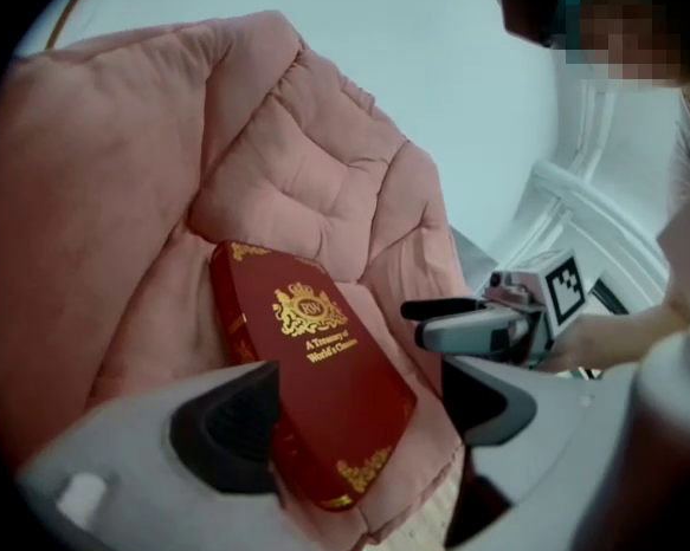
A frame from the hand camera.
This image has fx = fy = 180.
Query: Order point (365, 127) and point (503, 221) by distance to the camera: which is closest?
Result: point (365, 127)
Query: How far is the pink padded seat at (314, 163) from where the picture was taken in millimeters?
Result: 338 millimetres
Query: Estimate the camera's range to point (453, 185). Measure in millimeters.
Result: 909 millimetres
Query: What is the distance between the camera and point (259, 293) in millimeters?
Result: 165 millimetres
